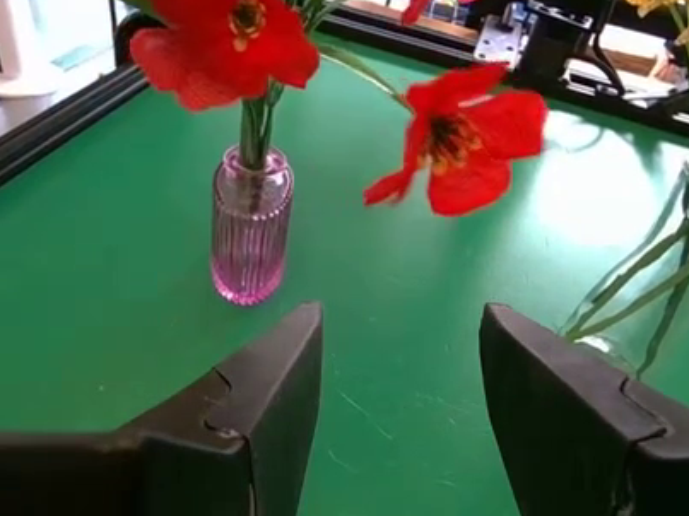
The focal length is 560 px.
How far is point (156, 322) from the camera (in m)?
0.304
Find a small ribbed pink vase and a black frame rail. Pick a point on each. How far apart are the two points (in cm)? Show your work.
Small ribbed pink vase: pixel (250, 228), depth ~ 29.4 cm
Black frame rail: pixel (69, 118), depth ~ 42.4 cm
Difference in the image plane ~ 18.5 cm
Depth difference = 42.4 - 29.4 = 13.0 cm
Distance = sqrt(difference in the image plane**2 + depth difference**2) = sqrt(18.5**2 + 13.0**2) = 22.6 cm
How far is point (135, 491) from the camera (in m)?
0.038
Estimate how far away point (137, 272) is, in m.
0.330
